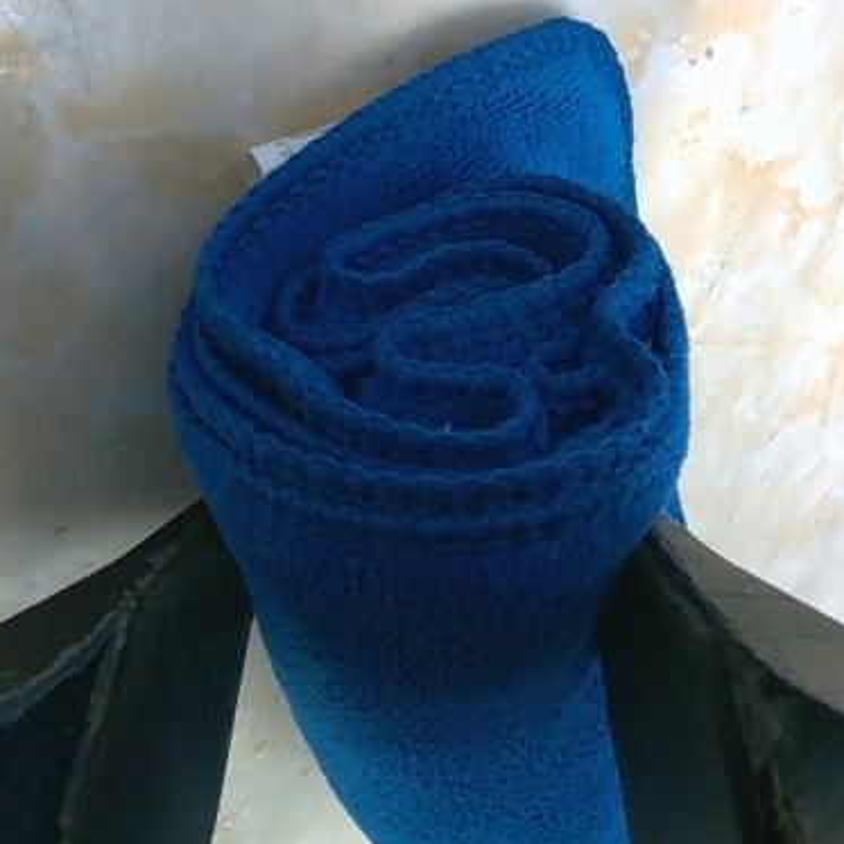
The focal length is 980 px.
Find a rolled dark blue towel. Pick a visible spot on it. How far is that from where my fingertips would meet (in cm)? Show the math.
Where the fingertips would meet: at (414, 505), depth ≈ 14.9 cm
Rolled dark blue towel: at (435, 356), depth ≈ 11.7 cm
Forward = object depth - fingertip depth = 11.7 - 14.9 = -3.2 cm
Right of the fingertips ≈ 0.3 cm
Down from the fingertips ≈ -2.2 cm
Distance = √(forward² + right² + down²) = √((-3.2)² + 0.3² + (-2.2)²) = 3.9 cm
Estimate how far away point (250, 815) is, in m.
0.196
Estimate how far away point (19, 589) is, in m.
0.131
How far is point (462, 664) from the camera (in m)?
0.118
